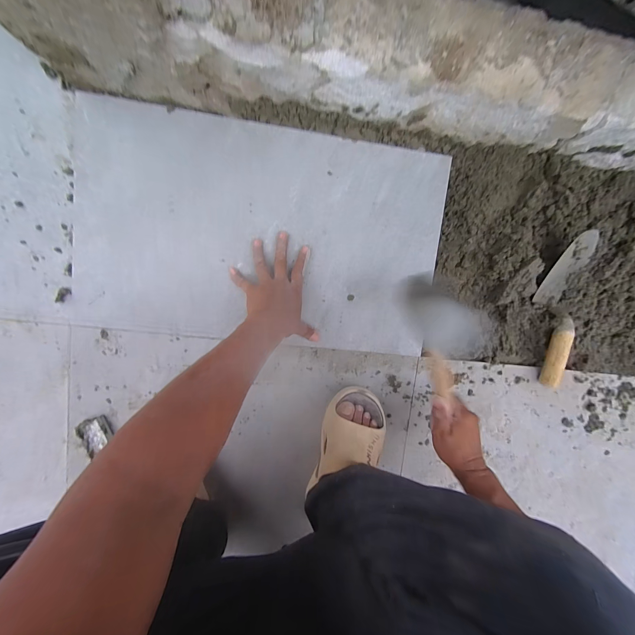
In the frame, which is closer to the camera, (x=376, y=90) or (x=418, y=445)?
(x=376, y=90)

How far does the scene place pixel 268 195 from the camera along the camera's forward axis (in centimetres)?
45.8

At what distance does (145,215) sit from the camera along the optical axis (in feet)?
1.443

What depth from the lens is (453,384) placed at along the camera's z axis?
531 millimetres

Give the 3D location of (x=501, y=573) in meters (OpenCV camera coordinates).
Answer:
(0.116, 0.163, 0.177)

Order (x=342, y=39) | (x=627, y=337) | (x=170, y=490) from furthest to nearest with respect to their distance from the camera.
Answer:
(x=627, y=337)
(x=342, y=39)
(x=170, y=490)

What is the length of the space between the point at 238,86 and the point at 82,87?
23.2 cm

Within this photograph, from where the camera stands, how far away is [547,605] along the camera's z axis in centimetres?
15.5

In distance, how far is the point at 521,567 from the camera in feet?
0.574

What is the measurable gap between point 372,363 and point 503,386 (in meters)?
0.271

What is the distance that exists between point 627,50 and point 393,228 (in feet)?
1.162

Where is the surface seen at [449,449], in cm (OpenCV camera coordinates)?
(19.2, 19.2, 40.7)

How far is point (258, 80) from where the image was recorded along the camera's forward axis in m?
0.403

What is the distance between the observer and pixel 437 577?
19.7 cm

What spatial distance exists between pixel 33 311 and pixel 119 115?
1.092 feet

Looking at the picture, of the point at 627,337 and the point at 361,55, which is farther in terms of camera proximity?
the point at 627,337

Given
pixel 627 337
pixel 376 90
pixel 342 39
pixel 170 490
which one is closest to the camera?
pixel 170 490

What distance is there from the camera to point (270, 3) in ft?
1.051

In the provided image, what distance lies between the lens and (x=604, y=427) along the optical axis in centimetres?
58.0

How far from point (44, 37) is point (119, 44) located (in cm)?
9.5

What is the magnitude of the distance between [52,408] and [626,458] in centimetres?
110.3

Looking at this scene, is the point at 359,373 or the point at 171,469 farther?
the point at 359,373

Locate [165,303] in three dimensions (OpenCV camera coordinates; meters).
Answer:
(-0.253, -0.023, 0.464)
